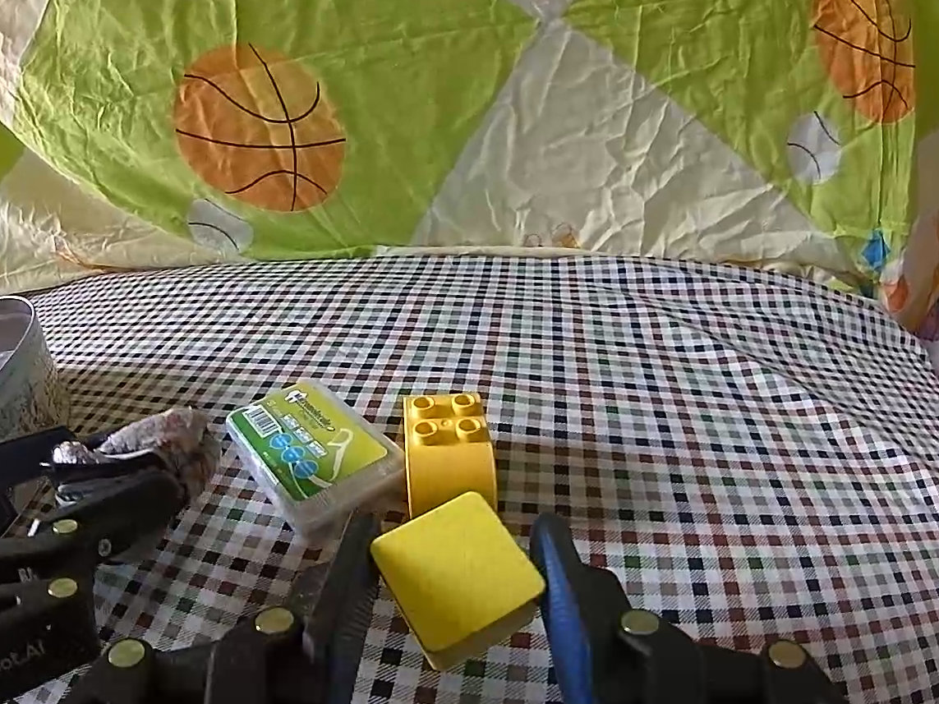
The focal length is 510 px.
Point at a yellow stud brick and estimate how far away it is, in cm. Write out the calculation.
Pixel: (448, 454)
Opposite edges: (405, 457), (493, 450)
Apparent size = √((493 - 405)² + (457 - 450)²) = 88 px
Real size ≈ 3.1 cm
Distance = focal length · real size / apparent size = 510 · 3.1 / 88 = 18.0 cm
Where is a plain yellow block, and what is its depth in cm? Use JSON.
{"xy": [460, 582], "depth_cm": 9.8}
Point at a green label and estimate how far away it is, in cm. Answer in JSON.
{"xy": [316, 458], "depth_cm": 19.3}
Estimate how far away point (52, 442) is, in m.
0.152
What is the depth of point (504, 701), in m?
0.136
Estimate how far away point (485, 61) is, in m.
0.325
